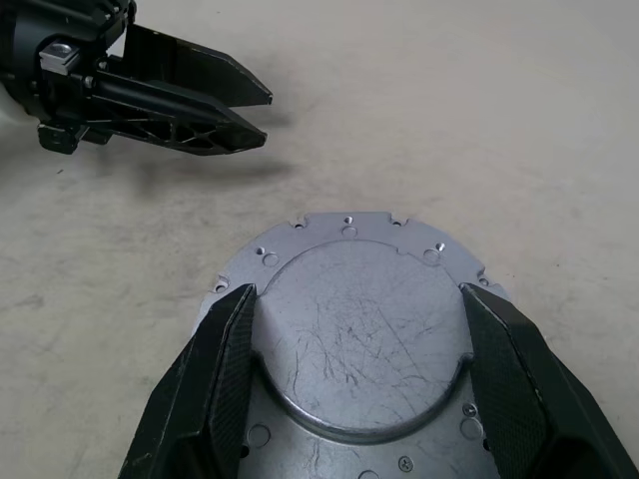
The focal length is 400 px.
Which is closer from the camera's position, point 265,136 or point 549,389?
point 549,389

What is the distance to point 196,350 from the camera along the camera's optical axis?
0.08 meters

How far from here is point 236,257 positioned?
0.12 m

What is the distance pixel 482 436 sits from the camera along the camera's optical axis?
3.38 inches

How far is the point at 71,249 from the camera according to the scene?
186 millimetres

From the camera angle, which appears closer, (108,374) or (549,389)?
(549,389)

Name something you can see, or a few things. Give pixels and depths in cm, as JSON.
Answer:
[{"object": "lid", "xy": [349, 328], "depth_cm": 10.1}]

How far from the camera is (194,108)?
15.9 centimetres

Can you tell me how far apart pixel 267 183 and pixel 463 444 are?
15.5 centimetres

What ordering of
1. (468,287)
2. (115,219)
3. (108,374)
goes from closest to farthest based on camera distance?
(468,287) → (108,374) → (115,219)

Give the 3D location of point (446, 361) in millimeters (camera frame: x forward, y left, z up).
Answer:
(95, -32, -29)

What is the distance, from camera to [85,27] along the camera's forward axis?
5.70 inches

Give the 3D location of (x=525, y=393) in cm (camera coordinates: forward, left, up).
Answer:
(6.9, -3.7, -2.7)

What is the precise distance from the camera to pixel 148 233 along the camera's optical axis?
0.19 meters

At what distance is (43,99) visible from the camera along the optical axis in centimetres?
15.3

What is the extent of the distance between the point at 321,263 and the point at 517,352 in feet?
0.18

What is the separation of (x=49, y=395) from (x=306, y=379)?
0.10 m

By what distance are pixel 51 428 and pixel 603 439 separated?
0.15 meters
